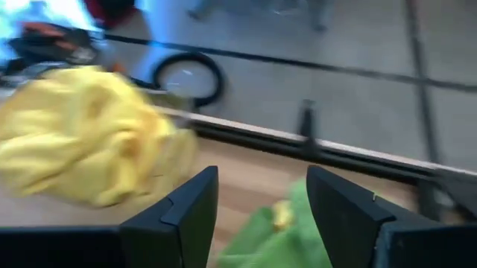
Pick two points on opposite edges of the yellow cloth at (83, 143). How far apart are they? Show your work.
Physical span ≈ 17.2 cm
Edges: (75, 200), (96, 67)
Apparent span = sqrt((96 - 75)^2 + (200 - 67)^2) = 135 px
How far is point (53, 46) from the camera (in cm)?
113.9
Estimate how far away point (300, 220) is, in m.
0.247
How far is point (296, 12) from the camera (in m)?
2.259
